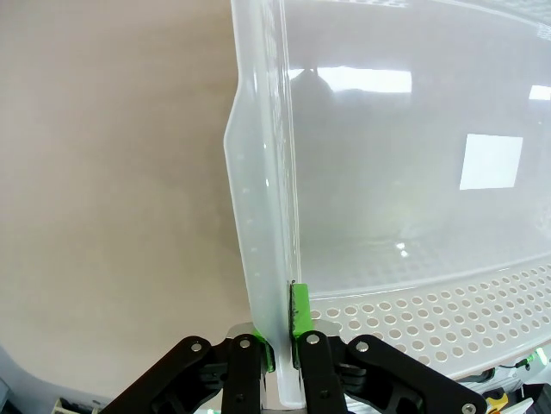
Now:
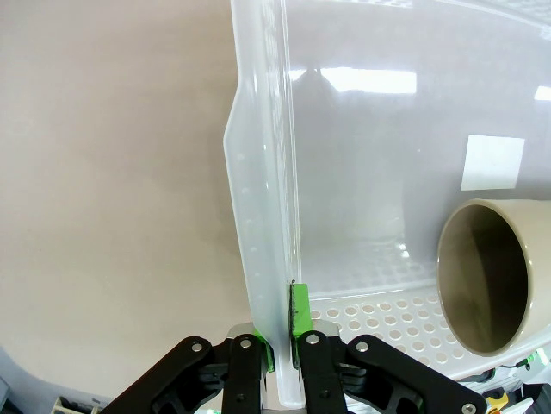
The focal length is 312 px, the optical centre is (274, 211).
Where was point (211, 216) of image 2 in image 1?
[211, 214]
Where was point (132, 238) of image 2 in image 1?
[133, 236]
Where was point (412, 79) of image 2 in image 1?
[408, 79]
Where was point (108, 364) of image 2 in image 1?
[108, 363]
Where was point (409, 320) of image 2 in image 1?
[409, 319]
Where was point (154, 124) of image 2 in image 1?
[155, 123]
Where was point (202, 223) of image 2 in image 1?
[202, 221]
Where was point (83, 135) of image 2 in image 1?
[86, 134]
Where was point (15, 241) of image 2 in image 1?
[17, 240]
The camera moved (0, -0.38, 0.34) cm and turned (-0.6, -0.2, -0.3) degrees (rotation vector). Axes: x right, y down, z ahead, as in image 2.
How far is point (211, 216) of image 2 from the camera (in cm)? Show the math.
Same point in image 1: (211, 214)
Lens distortion: small
With the camera's turn undone = (211, 214) rotated by (0.6, 0.2, 0.3) degrees = (212, 210)
Shift in y = 210 - 216 = -6 px, too small to triangulate
Depth: about 18.0 cm
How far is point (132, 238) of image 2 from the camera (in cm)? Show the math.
Same point in image 1: (133, 236)
Lens distortion: too large to triangulate
Depth: about 18.7 cm
